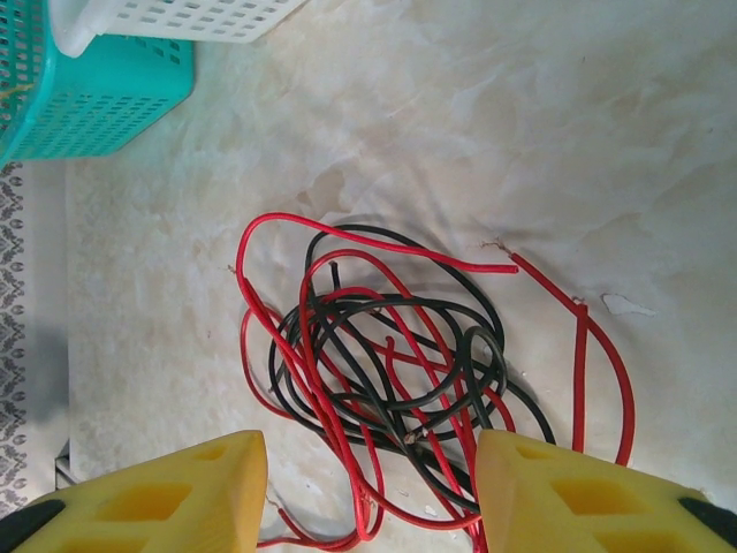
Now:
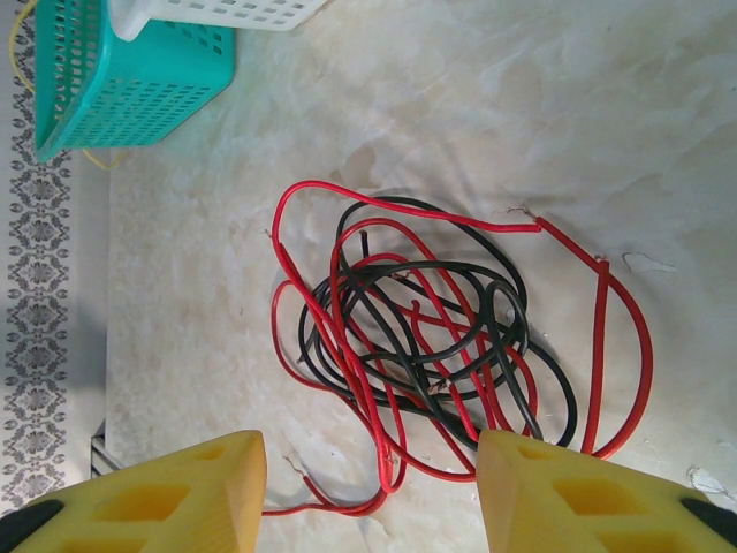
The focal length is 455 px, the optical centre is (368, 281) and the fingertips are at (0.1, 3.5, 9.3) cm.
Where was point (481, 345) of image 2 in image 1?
[459, 386]
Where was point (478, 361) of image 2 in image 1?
[456, 405]
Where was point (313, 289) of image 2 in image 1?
[283, 318]
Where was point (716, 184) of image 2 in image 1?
[695, 228]
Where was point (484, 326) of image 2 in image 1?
[461, 369]
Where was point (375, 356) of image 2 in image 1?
[349, 396]
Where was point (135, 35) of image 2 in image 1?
[80, 51]
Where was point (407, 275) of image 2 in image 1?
[379, 310]
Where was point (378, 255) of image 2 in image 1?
[349, 288]
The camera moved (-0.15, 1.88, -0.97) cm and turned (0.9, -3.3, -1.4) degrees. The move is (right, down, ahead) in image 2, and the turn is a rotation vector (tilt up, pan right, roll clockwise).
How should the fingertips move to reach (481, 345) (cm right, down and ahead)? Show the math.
In image 1: (459, 386)
Lens distortion: small
Corrected for the turn = (459, 386) rotated by (-0.9, 3.3, 1.4) degrees = (484, 398)
Shift in y = 398 - 345 = 53 px
Pixels from centre = 398 - 281 = 117 px
Depth = (focal length × move down - pixels from centre × move ahead) / shift = (455 × 1.88 - 117 × (-0.97)) / 53 = (855.4 - (-113.49)) / 53 = 968.89 / 53 = 18.3 cm
Right of the camera = (x - centre x) × depth / focal length = (481 - 368) × 18.3 / 455 = 4.5 cm
Down from the camera = (y - centre y) × depth / focal length = (345 - 281) × 18.3 / 455 = 2.6 cm
Offset = (right, down, depth) - fingertips = (4.5, 2.6, 18.3) - (0.1, 3.5, 9.3) = (4.4, -0.9, 9.0) cm
Is that point where the fingertips would close? no
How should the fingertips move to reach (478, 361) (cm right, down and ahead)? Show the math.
In image 1: (456, 405)
Lens distortion: small
Corrected for the turn = (456, 405) rotated by (-0.9, 3.3, 1.4) degrees = (481, 417)
Shift in y = 417 - 361 = 56 px
Pixels from centre = 417 - 281 = 136 px
Depth = (focal length × move down - pixels from centre × move ahead) / shift = (455 × 1.88 - 136 × (-0.97)) / 56 = (855.4 - (-131.92)) / 56 = 987.32 / 56 = 17.6 cm
Right of the camera = (x - centre x) × depth / focal length = (478 - 368) × 17.6 / 455 = 4.3 cm
Down from the camera = (y - centre y) × depth / focal length = (361 - 281) × 17.6 / 455 = 3.1 cm
Offset = (right, down, depth) - fingertips = (4.3, 3.1, 17.6) - (0.1, 3.5, 9.3) = (4.2, -0.4, 8.3) cm
Is that point where the fingertips would close? no
